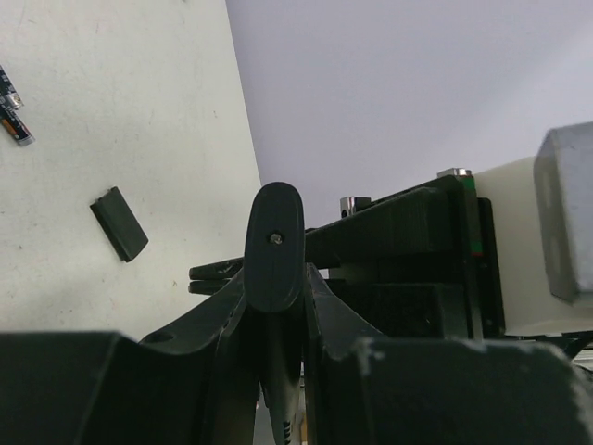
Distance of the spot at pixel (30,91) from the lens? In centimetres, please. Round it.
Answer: 26cm.
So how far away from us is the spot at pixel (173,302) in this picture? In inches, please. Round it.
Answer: 16in.
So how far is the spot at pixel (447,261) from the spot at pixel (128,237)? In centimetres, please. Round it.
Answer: 29cm.
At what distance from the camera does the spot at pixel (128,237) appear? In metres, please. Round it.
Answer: 0.34m.
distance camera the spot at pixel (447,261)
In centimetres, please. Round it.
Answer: 13cm.
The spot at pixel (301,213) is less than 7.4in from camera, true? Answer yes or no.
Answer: Yes.
